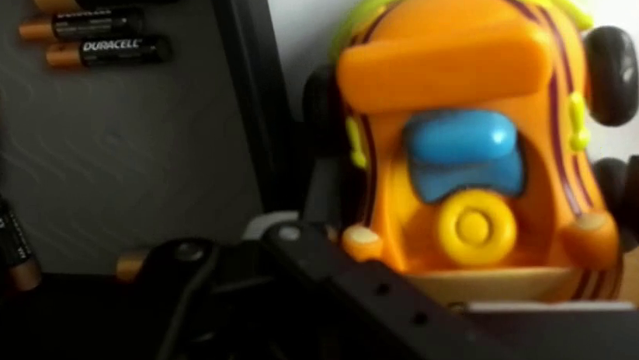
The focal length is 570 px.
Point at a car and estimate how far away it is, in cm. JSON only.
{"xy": [460, 85], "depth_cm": 12.9}
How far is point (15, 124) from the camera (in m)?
0.233
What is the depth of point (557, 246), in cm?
13.4
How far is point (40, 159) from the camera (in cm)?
23.8
